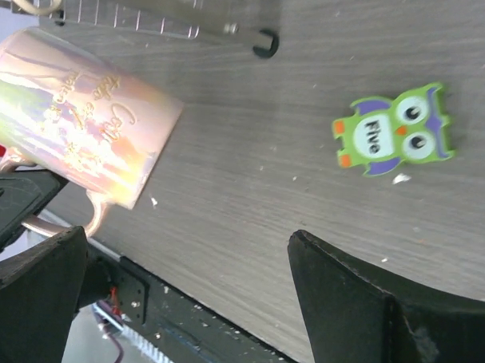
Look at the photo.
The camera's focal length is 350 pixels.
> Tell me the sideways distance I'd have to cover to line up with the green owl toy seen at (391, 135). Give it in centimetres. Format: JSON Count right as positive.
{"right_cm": 13.6}
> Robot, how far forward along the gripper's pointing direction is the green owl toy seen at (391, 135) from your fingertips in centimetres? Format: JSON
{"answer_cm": 9.6}
